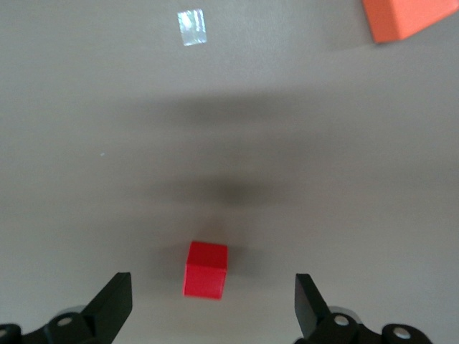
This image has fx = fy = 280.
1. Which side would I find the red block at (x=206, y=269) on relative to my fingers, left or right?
Left
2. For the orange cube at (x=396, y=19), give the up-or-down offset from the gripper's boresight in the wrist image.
19 centimeters up
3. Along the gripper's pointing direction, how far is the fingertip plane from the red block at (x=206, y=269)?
16 centimeters
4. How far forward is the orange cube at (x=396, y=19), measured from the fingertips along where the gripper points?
8 centimeters
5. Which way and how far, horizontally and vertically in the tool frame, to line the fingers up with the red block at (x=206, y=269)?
2 centimeters left / 6 centimeters down
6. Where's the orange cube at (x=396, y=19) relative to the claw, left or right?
Right
